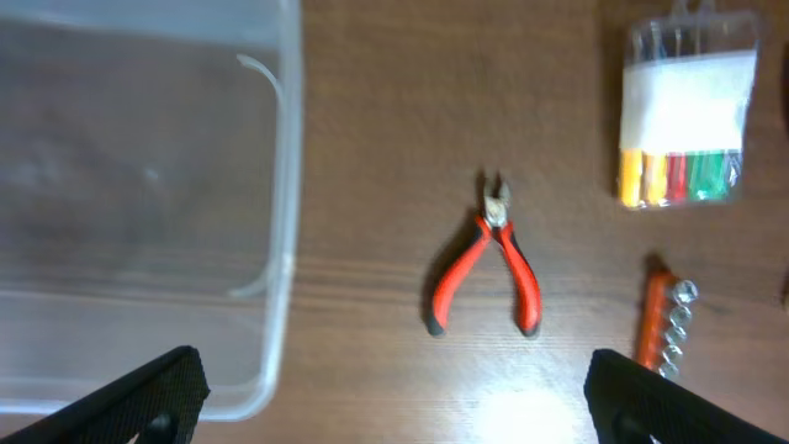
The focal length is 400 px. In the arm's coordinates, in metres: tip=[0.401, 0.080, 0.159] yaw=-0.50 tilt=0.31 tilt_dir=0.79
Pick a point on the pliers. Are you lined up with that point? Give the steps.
Pliers: pixel (494, 223)
Going straight down, the gripper lands at: (369, 240)
Error right in the image ≈ 0.080 m
Error up in the image ≈ 0.012 m
Image right, in the arm's axes = (cos(yaw), sin(yaw)) = (cos(-0.50), sin(-0.50)) = (0.878, -0.479)
Image up, in the arm's axes = (-sin(yaw), cos(yaw)) = (0.479, 0.878)
Move = error right × image right + error up × image up = 0.080 × (0.878, -0.479) + 0.012 × (0.479, 0.878) = (0.076, -0.028) m
Goal = tip + move = (0.401, 0.080) + (0.076, -0.028) = (0.477, 0.052) m
Distance to move = √(0.076² + (-0.028)²) = 0.081 m
Lined up (within 0.02 m)? 0.081 ≥ 0.02, so no
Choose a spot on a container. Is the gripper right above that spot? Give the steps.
Container: pixel (152, 85)
Going straight down, the gripper lands at: (369, 240)
Error right in the image ≈ -0.131 m
Error up in the image ≈ 0.095 m
Image right, in the arm's axes = (cos(yaw), sin(yaw)) = (cos(-0.50), sin(-0.50)) = (0.878, -0.479)
Image up, in the arm's axes = (-sin(yaw), cos(yaw)) = (0.479, 0.878)
Move = error right × image right + error up × image up = -0.131 × (0.878, -0.479) + 0.095 × (0.479, 0.878) = (-0.070, 0.146) m
Goal = tip + move = (0.401, 0.080) + (-0.070, 0.146) = (0.331, 0.226) m
Distance to move = √((-0.070)² + 0.146²) = 0.162 m
Lined up (within 0.02 m)? 0.162 ≥ 0.02, so no
